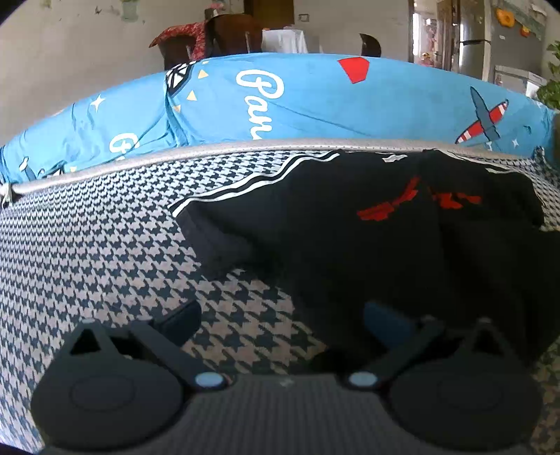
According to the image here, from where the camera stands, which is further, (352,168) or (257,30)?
(257,30)

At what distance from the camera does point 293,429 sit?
45 mm

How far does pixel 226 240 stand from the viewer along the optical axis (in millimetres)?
251

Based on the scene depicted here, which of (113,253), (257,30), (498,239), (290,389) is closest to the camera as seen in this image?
(290,389)

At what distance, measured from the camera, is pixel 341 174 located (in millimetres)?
324

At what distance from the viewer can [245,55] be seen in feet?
1.285

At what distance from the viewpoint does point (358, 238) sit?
0.242 meters

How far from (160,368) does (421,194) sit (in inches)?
12.32

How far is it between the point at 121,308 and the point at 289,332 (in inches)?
6.16

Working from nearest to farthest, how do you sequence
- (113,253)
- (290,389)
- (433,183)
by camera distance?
(290,389)
(113,253)
(433,183)

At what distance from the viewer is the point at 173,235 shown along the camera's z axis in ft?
0.899

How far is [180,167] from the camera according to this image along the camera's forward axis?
15.56 inches

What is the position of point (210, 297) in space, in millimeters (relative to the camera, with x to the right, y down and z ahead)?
(-65, 49, 213)

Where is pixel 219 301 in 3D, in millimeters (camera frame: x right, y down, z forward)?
(-56, 51, 209)

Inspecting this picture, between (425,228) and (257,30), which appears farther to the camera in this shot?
(257,30)

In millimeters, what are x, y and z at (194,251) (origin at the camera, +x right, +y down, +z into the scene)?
(-93, 11, 252)

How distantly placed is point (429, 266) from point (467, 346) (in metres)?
0.159

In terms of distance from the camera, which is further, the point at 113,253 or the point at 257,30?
the point at 257,30

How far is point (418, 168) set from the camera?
338 millimetres

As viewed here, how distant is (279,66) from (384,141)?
23.2cm

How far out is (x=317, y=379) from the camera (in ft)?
0.205

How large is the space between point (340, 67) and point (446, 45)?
401.3cm

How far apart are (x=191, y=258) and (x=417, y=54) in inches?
179.15
